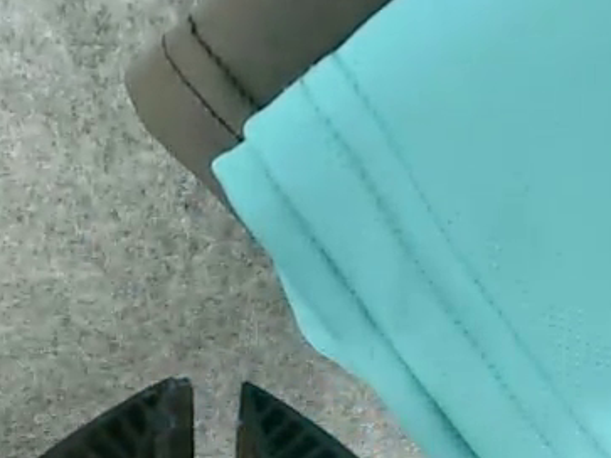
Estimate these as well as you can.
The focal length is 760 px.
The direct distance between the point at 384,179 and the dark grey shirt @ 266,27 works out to 34 mm.
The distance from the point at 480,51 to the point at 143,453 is 77 mm.
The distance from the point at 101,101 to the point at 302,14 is 85 mm.
